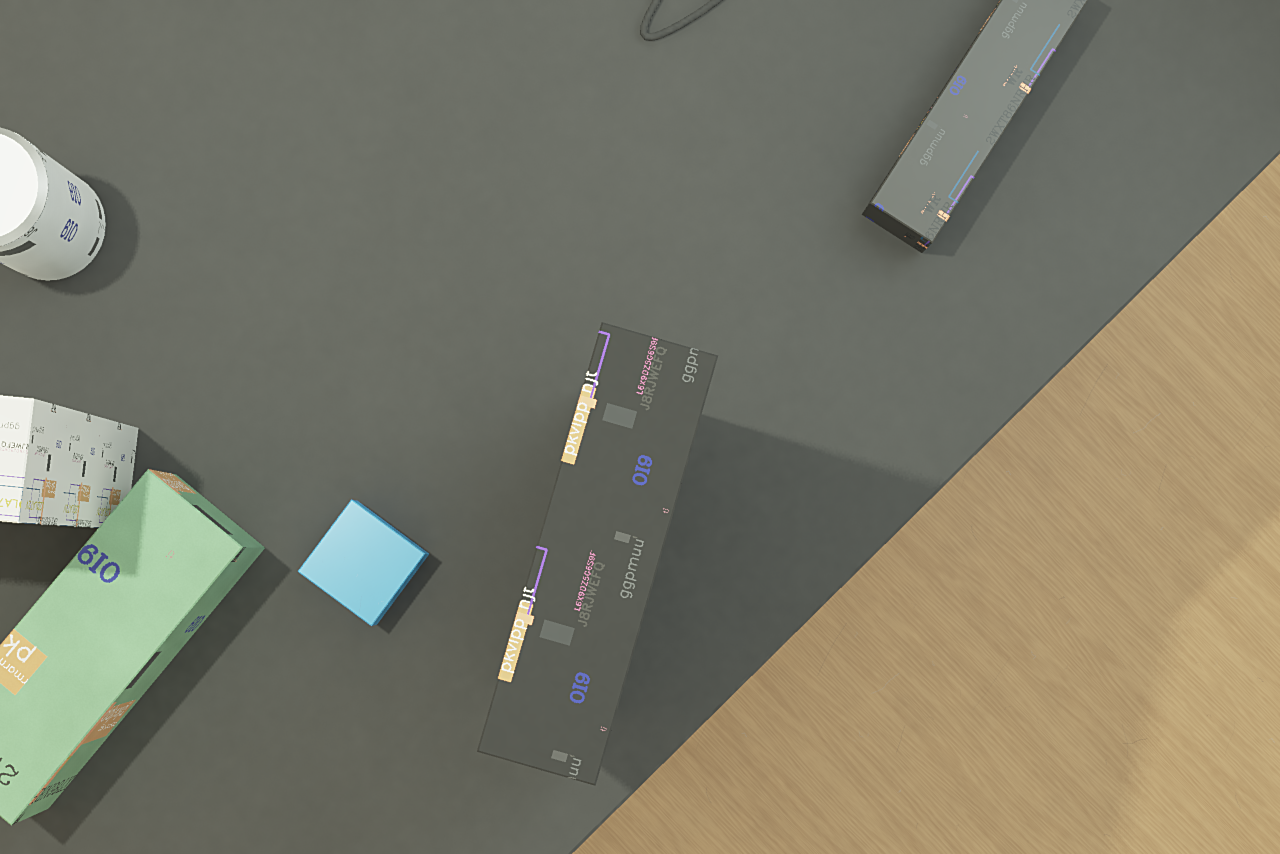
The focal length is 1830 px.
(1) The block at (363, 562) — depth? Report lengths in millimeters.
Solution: about 1057 mm
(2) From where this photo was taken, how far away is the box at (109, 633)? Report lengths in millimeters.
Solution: about 1010 mm
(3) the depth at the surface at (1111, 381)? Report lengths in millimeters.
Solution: about 1756 mm
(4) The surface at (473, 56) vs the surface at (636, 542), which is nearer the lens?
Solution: the surface at (636, 542)
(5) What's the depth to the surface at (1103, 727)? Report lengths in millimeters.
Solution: about 1732 mm
